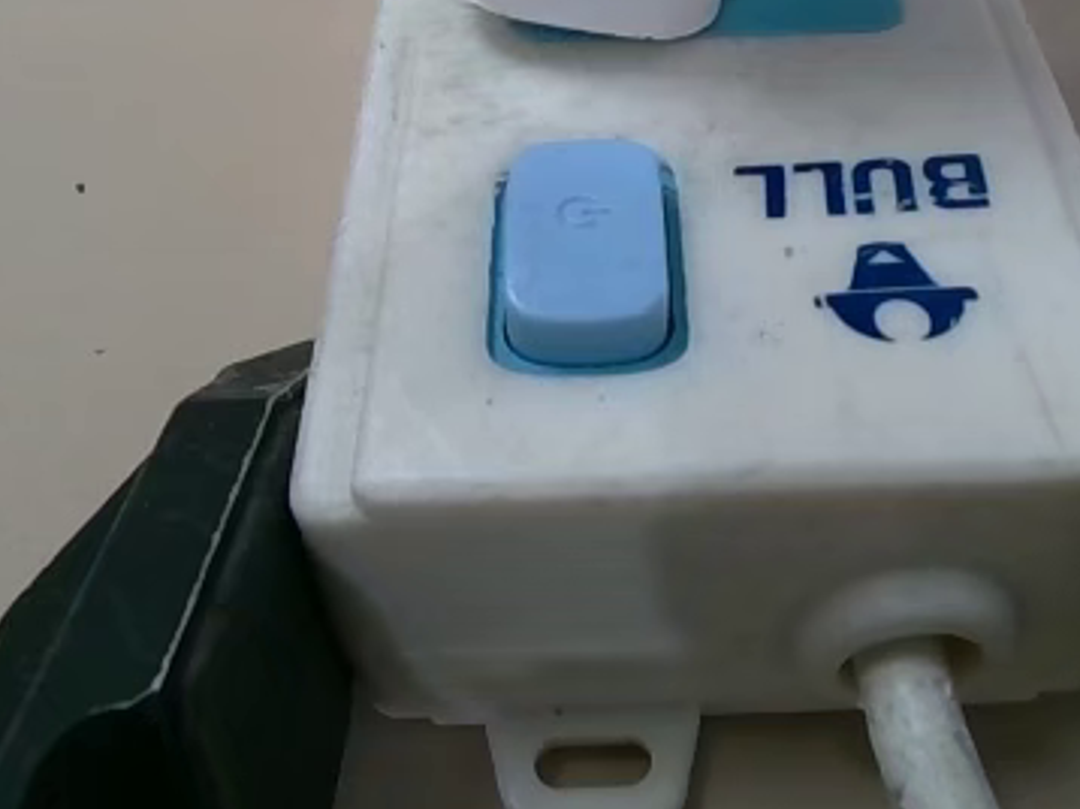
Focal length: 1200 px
How much is the width of the blue switch at (x=583, y=249)?
=> roughly 11 mm
